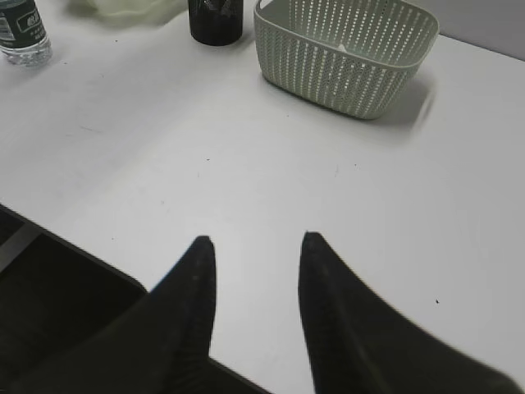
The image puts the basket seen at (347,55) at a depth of 16.9 in.
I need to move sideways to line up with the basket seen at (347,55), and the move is 3.9 in right.
